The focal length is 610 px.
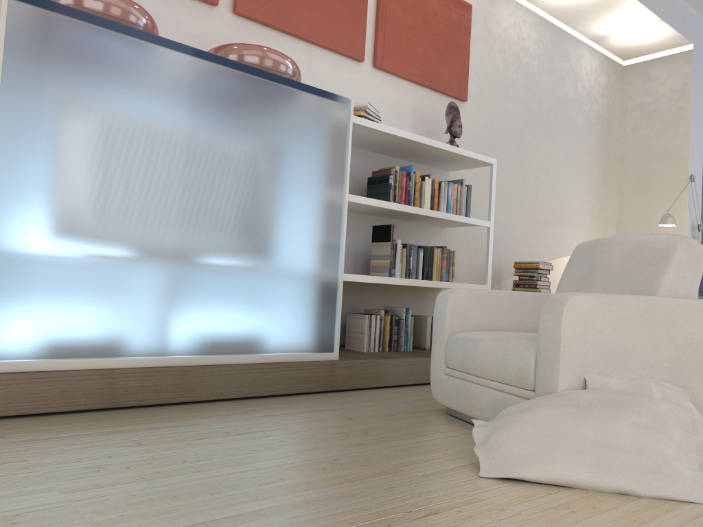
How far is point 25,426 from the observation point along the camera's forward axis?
2.10m

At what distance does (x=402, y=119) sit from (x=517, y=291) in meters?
1.99

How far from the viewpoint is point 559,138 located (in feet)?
19.2

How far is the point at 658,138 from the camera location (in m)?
6.36

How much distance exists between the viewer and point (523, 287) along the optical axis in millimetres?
4970

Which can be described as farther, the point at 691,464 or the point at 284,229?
the point at 284,229

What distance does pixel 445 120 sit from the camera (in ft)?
15.7

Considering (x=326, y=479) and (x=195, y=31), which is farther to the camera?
(x=195, y=31)

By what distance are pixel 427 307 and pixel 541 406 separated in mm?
2700

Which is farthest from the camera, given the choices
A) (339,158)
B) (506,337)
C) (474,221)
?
(474,221)

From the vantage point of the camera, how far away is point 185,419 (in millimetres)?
2343

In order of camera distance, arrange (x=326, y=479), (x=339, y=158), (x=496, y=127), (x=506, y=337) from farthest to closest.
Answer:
1. (x=496, y=127)
2. (x=339, y=158)
3. (x=506, y=337)
4. (x=326, y=479)

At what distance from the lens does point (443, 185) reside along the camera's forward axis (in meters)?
4.14

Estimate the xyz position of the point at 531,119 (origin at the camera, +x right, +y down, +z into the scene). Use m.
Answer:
(1.64, -1.32, 5.55)

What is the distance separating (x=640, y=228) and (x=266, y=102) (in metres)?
4.95

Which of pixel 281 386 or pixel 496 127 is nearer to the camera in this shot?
pixel 281 386

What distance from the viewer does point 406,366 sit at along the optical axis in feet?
11.5

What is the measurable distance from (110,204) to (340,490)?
1.50m

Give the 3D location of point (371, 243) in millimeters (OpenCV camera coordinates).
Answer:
(133, -133, 4000)

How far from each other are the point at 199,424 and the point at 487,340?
1.17 metres

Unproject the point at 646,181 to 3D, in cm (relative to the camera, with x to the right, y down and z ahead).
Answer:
(311, -87, 642)

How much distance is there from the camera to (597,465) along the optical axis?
69.6 inches

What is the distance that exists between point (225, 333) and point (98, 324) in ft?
1.86
